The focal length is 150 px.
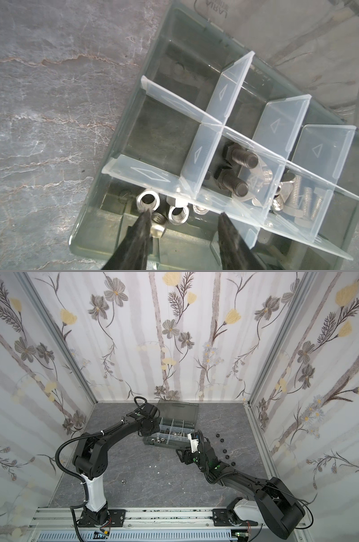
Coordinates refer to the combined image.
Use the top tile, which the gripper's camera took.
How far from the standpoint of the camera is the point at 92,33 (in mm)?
148

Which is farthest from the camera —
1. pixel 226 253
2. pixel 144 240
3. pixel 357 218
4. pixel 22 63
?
pixel 357 218

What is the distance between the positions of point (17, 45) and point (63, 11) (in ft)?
0.160

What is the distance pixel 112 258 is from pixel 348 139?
0.231 m

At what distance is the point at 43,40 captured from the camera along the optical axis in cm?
14.1

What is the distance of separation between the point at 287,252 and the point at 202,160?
22.0 centimetres

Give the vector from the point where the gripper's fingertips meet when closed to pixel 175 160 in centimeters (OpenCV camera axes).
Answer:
(-0.6, -2.3, 7.8)

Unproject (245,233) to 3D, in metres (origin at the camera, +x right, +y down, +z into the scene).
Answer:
(0.066, 0.091, 0.149)

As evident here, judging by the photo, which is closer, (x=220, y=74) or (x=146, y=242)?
(x=146, y=242)

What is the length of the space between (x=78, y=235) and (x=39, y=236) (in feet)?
0.247

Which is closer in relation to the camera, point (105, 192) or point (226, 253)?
point (226, 253)

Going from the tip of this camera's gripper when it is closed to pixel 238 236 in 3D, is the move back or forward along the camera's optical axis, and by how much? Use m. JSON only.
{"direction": "back", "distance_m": 0.025}

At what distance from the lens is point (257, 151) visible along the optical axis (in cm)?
15.2

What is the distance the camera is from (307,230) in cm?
16.2

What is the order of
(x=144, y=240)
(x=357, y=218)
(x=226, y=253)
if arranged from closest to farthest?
(x=226, y=253) < (x=144, y=240) < (x=357, y=218)

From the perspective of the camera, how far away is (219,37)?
129 millimetres

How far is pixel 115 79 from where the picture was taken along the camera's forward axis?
0.156 meters

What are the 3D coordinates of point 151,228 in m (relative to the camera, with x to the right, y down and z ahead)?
(-0.027, 0.086, 0.149)

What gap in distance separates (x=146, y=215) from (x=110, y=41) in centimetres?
15.4

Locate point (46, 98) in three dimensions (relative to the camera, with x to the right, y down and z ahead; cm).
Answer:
(-12.5, -3.2, 14.5)

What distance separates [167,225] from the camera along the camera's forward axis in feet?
0.564

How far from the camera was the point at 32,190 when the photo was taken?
148 mm

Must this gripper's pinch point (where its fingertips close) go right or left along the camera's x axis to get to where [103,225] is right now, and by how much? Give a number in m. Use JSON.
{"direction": "left", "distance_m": 0.074}

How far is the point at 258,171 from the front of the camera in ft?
0.520

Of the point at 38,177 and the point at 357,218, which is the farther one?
the point at 357,218

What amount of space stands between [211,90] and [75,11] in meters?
0.151

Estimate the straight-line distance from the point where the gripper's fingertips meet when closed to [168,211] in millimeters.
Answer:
75
